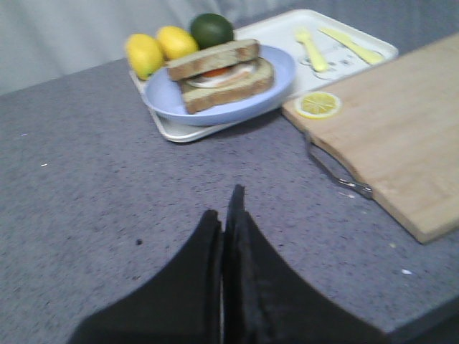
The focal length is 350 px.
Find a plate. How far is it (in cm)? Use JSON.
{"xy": [161, 96], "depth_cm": 53.6}
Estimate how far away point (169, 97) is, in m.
0.55
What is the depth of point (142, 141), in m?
0.48
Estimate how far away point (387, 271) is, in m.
0.29
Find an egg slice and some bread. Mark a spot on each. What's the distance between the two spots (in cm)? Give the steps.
Egg slice: at (206, 80), depth ~ 49.5 cm
Bread: at (232, 53), depth ~ 47.4 cm
Difference across the image ~ 4.8 cm
Depth difference = 49.5 - 47.4 = 2.1 cm
Distance = sqrt(difference across the image**2 + depth difference**2) = sqrt(4.8**2 + 2.1**2) = 5.2 cm
